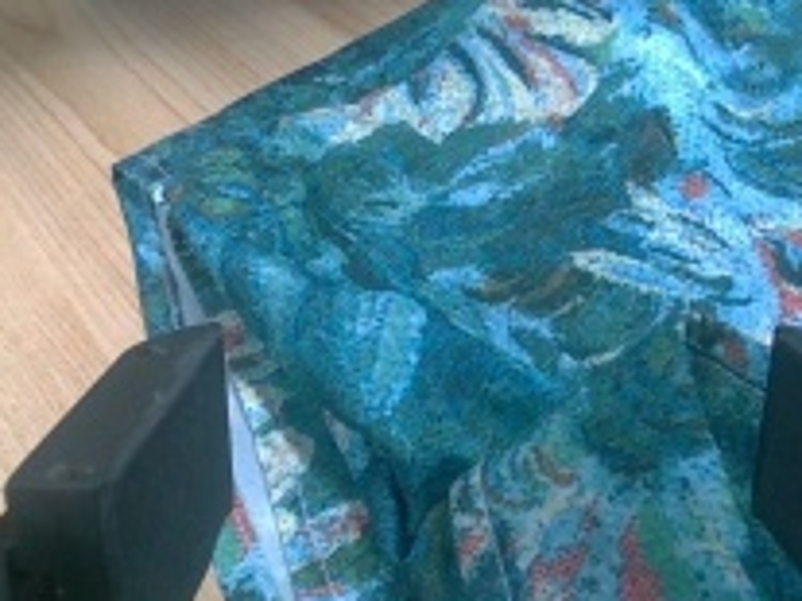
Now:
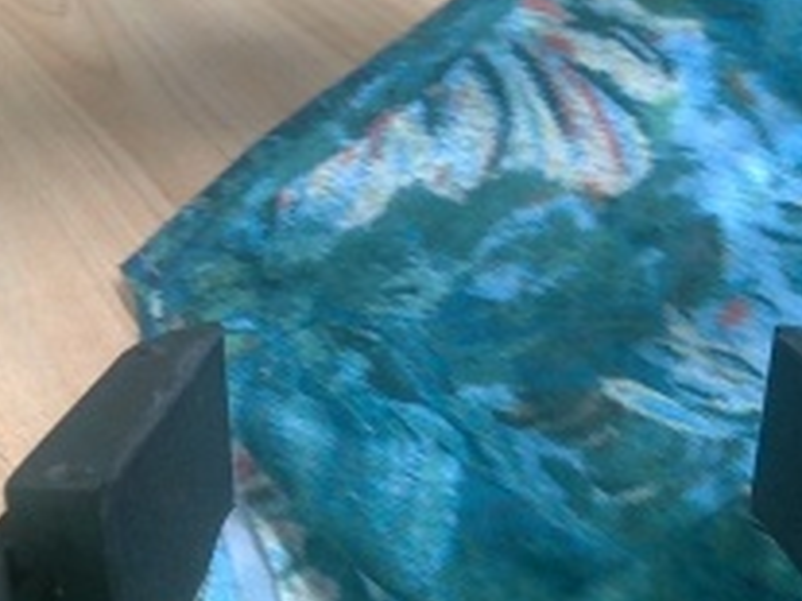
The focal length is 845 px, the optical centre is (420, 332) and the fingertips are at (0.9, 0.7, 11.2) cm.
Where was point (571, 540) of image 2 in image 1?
[530, 382]
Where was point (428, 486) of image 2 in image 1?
[392, 328]
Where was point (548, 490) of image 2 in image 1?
[517, 356]
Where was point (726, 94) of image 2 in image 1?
[656, 17]
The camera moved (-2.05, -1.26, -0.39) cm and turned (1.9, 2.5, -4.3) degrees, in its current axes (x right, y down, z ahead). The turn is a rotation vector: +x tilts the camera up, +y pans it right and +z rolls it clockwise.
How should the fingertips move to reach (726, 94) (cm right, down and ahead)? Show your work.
Same point in image 1: (656, 17)
Lens distortion: small
Corrected for the turn = (656, 17) rotated by (-1.9, -2.5, 4.3) degrees = (636, 69)
Disparity in x = 636 − 726 = -90 px
Pixels from centre = 636 − 420 = 216 px
Depth = (focal length × move right − pixels from centre × move ahead) ÷ disparity = (845 × (-2.05) − 216 × (-0.39)) ÷ (-90) = (-1732.25 − (-84.24)) ÷ (-90) = -1648.01 ÷ (-90) = 18.3 cm
Right of the camera = (x − centre x) × depth ÷ focal length = (726 − 420) × 18.3 ÷ 845 = 6.6 cm
Down from the camera = (y − centre y) × depth ÷ focal length = (94 − 332) × 18.3 ÷ 845 = -5.2 cm
From the fingertips = (right, down, depth) − fingertips = (6.6, -5.2, 18.3) − (0.9, 0.7, 11.2) = (5.7, -5.9, 7.1) cm
Is that point where the fingertips would close? no
